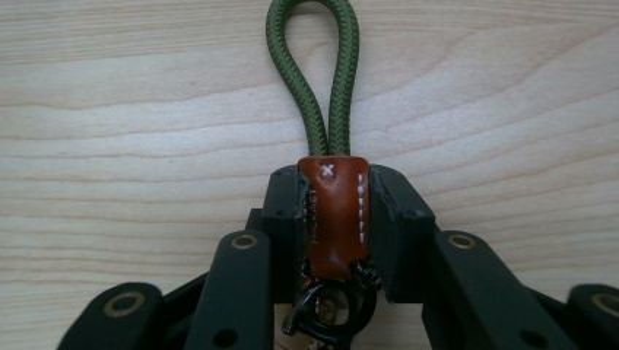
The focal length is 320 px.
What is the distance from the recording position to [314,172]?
0.09 meters

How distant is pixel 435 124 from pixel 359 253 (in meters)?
0.06

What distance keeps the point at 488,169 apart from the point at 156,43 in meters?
0.13

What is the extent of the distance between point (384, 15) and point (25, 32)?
5.56 inches

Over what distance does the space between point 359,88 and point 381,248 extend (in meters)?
0.06

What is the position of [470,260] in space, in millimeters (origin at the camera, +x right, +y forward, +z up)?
(32, 63, -17)

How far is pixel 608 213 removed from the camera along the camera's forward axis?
107 mm

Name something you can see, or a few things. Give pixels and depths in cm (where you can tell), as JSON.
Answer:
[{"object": "tan stitched-leather sleeve", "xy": [335, 215], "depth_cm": 8.6}, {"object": "dark metal ring", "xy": [329, 306]}, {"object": "pale wooden table", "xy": [510, 110], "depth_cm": 11.2}]

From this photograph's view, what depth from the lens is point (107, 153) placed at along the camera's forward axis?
12.0 centimetres

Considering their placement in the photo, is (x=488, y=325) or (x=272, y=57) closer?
(x=488, y=325)

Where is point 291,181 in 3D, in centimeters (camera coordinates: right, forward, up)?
(-0.5, 8.5, -0.2)

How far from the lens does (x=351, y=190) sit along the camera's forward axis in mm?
87

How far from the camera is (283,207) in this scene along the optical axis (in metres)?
0.07

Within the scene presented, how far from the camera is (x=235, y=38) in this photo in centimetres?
12.0

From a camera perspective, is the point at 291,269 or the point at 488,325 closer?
the point at 488,325

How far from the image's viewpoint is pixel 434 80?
11.4 centimetres

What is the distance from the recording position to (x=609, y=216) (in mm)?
107

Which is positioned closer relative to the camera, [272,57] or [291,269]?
[291,269]
